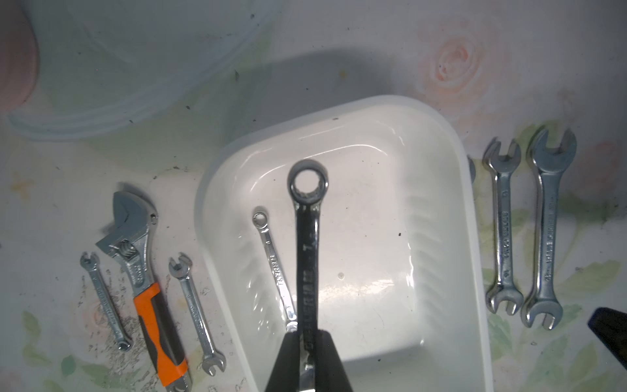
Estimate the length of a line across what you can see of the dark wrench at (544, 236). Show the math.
Actual size: about 14.5 cm
Opposite edges: (538, 313), (552, 148)
Size in the image = sqrt((552 - 538)^2 + (313 - 148)^2) = 166 px
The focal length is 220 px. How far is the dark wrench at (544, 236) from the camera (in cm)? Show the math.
Distance = focal length * actual size / size in the image = 220 * 14.5 / 166 = 19.2 cm
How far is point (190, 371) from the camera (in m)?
0.230
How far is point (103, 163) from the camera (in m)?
0.192
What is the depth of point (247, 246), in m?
0.201
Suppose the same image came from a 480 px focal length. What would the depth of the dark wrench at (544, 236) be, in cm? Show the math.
Distance = focal length * actual size / size in the image = 480 * 14.5 / 166 = 41.9 cm
